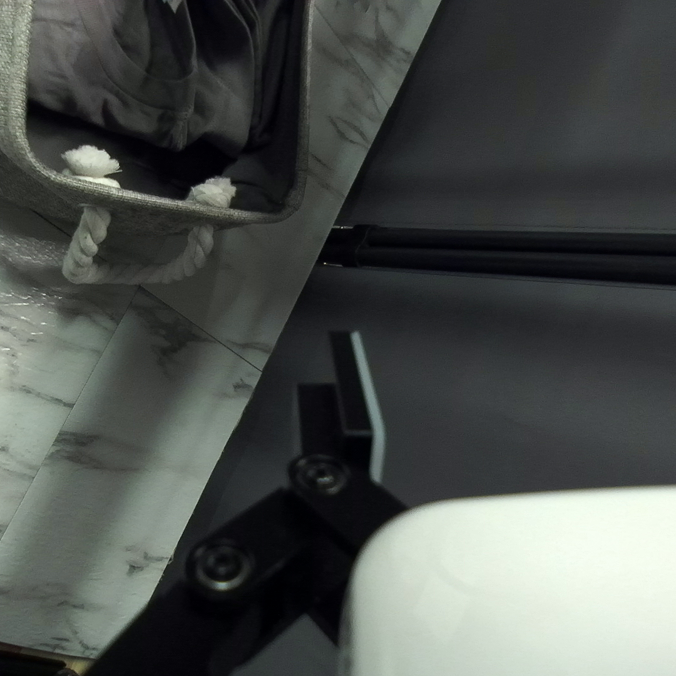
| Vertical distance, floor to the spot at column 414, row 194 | 5 centimeters. |
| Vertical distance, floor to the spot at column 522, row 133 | 14 centimeters. |
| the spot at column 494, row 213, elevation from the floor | 14 centimeters. |
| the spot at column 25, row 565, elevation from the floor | 0 centimeters. |
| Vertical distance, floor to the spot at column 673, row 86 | 25 centimeters. |
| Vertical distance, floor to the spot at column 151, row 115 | 4 centimeters. |
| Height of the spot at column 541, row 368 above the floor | 23 centimeters. |
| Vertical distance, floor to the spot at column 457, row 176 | 9 centimeters. |
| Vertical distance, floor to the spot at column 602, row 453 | 28 centimeters. |
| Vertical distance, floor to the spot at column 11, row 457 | 0 centimeters. |
